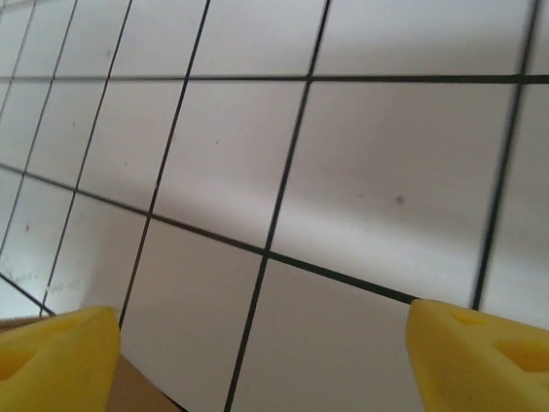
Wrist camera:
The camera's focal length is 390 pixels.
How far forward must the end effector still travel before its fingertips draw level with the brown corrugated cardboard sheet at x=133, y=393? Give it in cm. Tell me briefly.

8 centimeters from the fingertips.

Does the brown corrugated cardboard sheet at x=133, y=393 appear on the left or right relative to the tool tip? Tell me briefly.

left

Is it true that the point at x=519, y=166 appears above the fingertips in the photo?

Yes.

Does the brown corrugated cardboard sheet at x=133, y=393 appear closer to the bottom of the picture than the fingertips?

Yes.

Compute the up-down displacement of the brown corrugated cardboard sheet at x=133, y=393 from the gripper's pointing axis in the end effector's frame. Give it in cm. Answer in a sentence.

Offset is 14 centimeters down.

